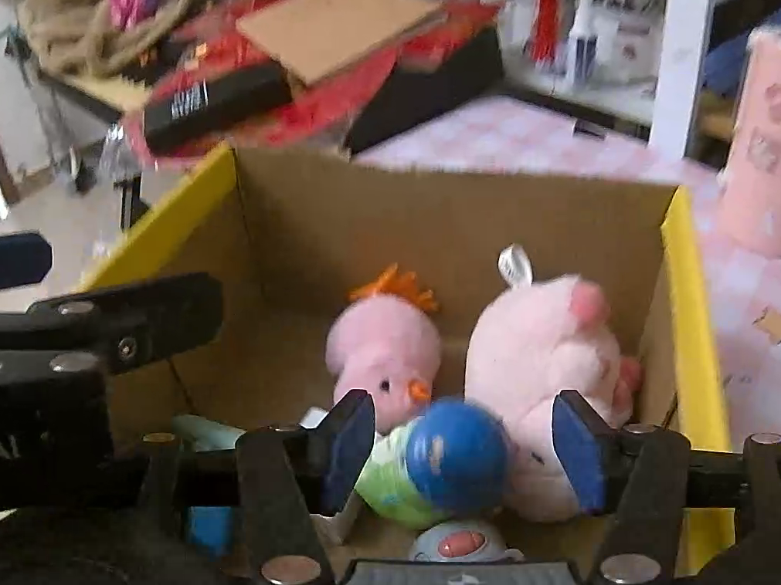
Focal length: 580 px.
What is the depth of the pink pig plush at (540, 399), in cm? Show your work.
Physical size: about 9.3 cm
Edge pixels: (509, 485), (585, 279)
Size in pixels = sqrt((585 - 509)^2 + (485 - 279)^2) = 220 px
Depth = focal length * physical size / size in pixels = 580 * 9.3 / 220 = 24.5 cm
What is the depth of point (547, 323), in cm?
24.2
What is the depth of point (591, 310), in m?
0.241
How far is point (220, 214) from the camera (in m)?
0.287
